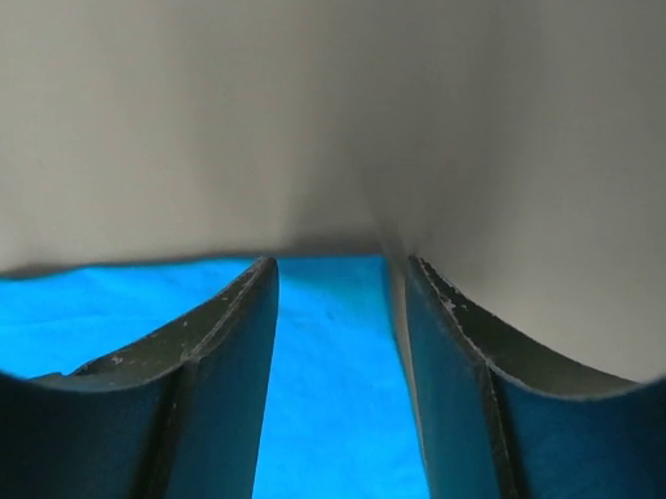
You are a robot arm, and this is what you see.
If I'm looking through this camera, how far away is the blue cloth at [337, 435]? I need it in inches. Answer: 7.3
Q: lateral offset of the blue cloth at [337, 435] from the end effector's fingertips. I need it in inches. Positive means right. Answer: -0.1
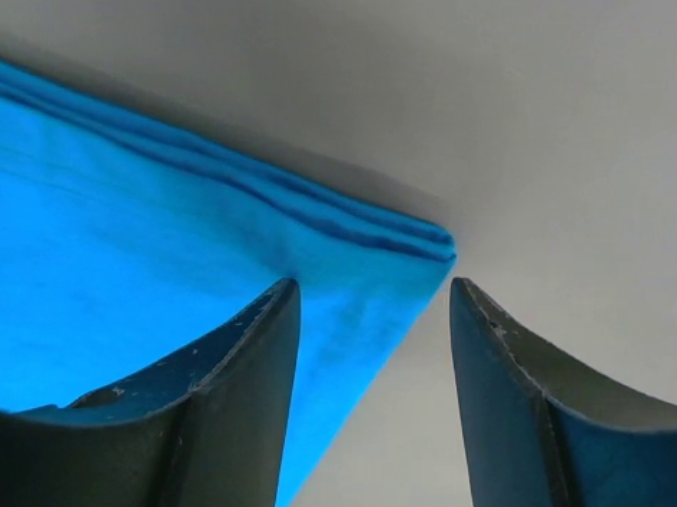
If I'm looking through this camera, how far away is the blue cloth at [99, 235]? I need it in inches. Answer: 5.7
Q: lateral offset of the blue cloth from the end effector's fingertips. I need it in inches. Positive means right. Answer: -2.8
